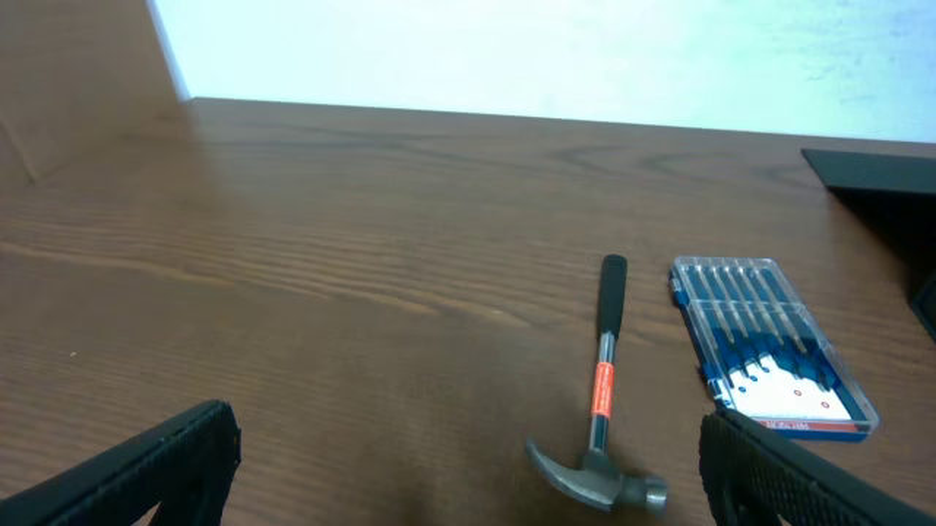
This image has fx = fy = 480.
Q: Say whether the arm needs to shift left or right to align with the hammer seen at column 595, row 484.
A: right
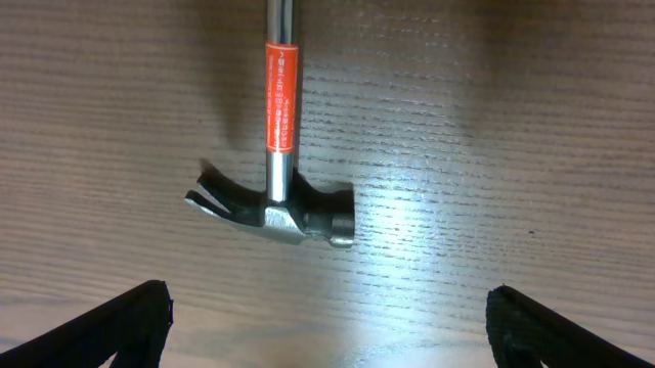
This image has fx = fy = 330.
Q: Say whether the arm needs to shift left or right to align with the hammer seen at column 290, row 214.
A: left
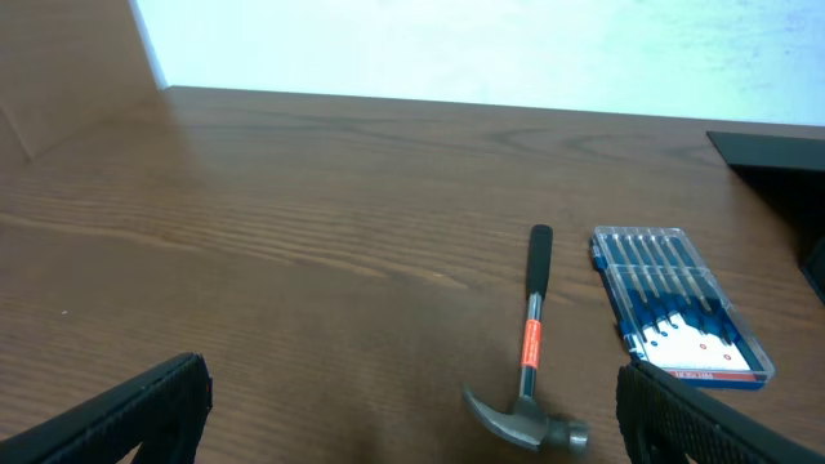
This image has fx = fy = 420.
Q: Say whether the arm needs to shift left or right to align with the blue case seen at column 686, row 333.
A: right
